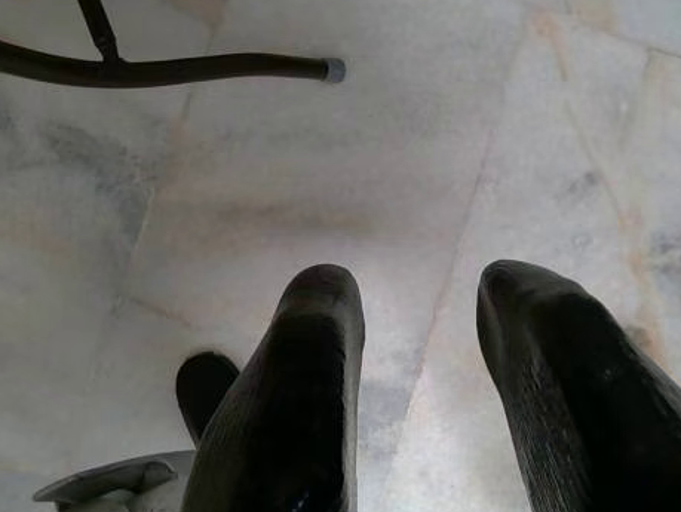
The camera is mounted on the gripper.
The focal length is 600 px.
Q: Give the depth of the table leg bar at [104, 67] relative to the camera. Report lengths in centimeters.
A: Roughly 49.7 centimeters from the viewpoint.
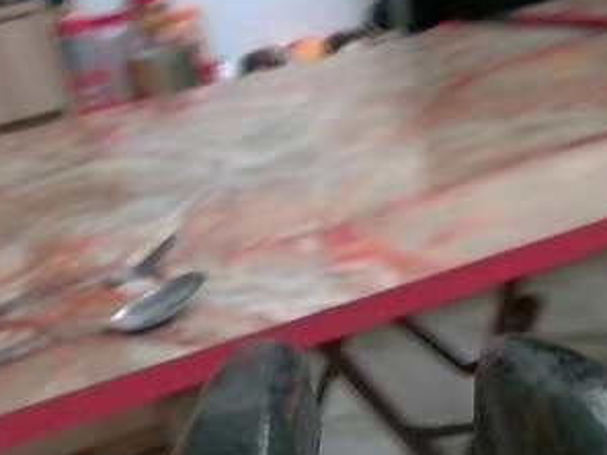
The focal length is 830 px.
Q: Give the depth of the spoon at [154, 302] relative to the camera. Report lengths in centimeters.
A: Roughly 43.8 centimeters from the viewpoint.
